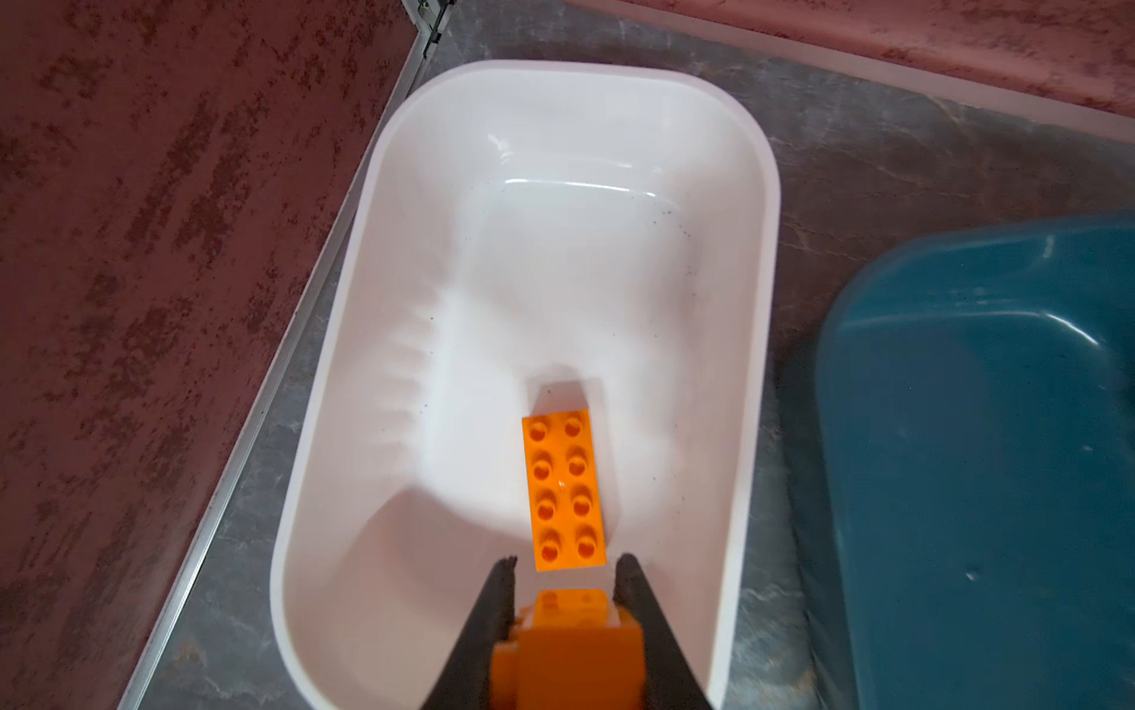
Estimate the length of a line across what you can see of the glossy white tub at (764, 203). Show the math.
Actual size ≈ 16.4 cm
Edges: (317, 370), (758, 420)
Size in pixels = √((758 − 317)² + (420 − 370)²) = 444 px
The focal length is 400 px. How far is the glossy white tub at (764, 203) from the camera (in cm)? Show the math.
Depth = focal length × actual size / size in pixels = 400 × 16.4 / 444 = 14.8 cm
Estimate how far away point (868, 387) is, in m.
0.186
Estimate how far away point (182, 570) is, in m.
0.277
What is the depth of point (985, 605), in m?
0.169
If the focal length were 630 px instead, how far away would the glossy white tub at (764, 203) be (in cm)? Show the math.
Depth = focal length × actual size / size in pixels = 630 × 16.4 / 444 = 23.3 cm
